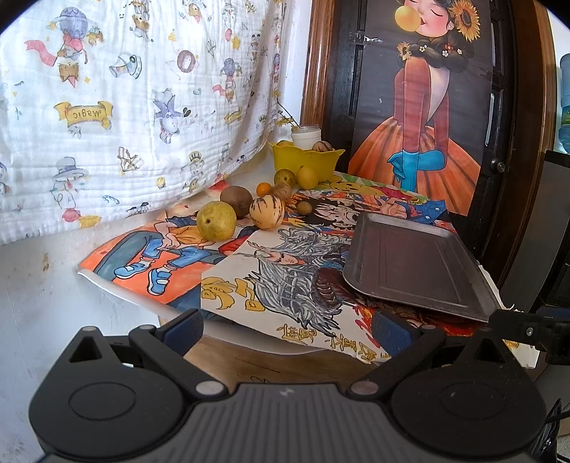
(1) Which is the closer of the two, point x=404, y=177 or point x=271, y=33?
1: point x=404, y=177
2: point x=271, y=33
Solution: 2
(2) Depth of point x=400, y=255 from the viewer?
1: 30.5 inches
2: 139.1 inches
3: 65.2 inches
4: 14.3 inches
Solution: 4
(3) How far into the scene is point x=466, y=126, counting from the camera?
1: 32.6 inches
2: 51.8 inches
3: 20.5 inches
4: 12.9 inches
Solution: 1
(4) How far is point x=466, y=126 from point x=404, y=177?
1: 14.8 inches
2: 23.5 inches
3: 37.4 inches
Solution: 1
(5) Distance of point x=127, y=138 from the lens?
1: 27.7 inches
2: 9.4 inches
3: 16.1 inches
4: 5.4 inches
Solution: 2
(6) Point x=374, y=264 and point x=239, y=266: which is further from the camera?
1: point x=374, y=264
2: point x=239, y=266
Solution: 1
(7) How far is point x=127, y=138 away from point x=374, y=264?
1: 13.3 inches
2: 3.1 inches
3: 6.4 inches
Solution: 1
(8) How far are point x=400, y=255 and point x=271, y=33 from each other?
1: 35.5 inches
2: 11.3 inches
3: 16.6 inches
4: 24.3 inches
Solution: 4
